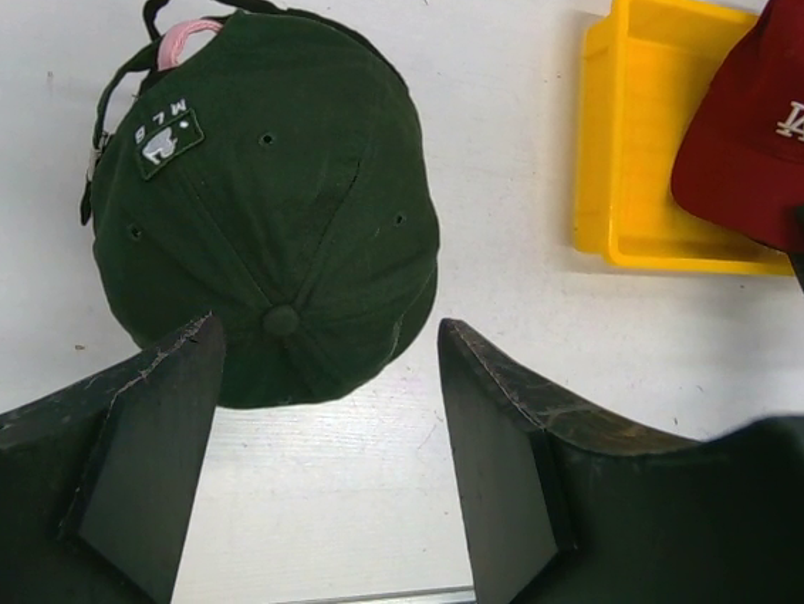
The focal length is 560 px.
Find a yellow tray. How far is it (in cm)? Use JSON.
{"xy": [615, 121], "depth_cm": 48.7}
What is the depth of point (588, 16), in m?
0.545
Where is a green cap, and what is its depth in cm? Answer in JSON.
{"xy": [276, 193], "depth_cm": 21.9}
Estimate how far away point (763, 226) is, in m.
0.511
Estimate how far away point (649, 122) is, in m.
0.565
